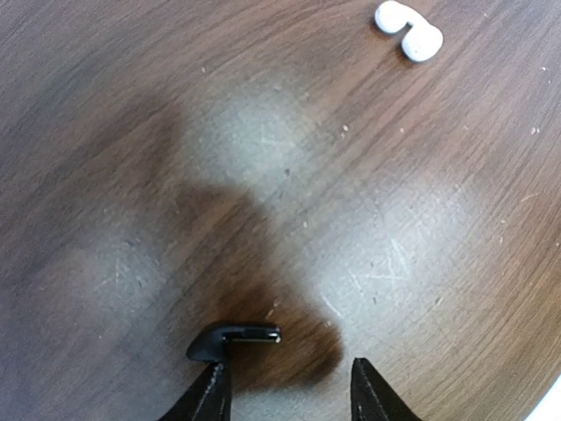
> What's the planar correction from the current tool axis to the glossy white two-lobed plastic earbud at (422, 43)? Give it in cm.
5 to the right, 11 up
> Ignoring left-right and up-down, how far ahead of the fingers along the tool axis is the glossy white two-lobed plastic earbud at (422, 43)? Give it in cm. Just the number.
4
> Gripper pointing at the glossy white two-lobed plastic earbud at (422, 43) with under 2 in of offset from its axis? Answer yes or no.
No.
